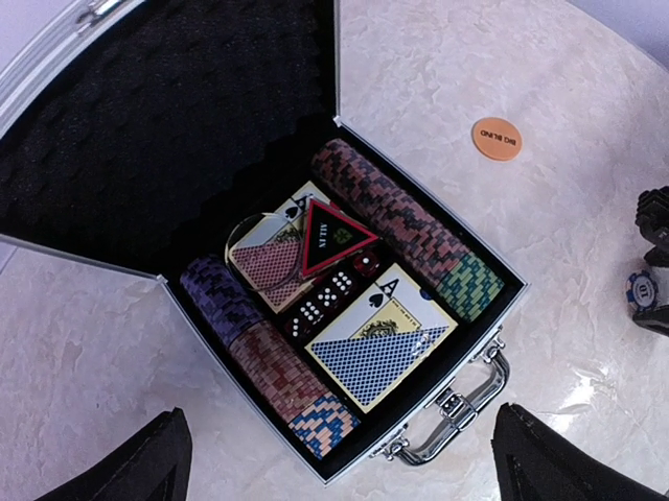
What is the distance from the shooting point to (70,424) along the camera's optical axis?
0.928 feet

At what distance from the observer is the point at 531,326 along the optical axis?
26.1 cm

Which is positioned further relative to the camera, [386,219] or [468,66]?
[468,66]

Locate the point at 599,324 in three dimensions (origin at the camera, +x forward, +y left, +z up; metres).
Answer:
(0.251, -0.221, -0.061)

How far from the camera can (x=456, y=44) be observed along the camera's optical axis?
361mm

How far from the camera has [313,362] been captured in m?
0.253

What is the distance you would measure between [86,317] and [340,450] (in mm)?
284

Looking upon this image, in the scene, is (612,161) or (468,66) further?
(468,66)

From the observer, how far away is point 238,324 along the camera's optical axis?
24.8cm

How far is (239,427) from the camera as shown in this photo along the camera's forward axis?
26.7 cm

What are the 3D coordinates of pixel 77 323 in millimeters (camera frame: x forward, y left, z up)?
(316, 270, -75)

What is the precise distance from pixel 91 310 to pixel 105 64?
291mm

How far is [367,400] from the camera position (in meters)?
0.239

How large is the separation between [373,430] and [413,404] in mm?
32

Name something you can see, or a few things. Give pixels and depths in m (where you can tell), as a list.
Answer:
- clear round disc (259, 251)
- orange disc (496, 138): 0.315 m

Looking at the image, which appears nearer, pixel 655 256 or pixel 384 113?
pixel 655 256

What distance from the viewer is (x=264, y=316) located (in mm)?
264

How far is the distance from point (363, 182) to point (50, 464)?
0.438 meters
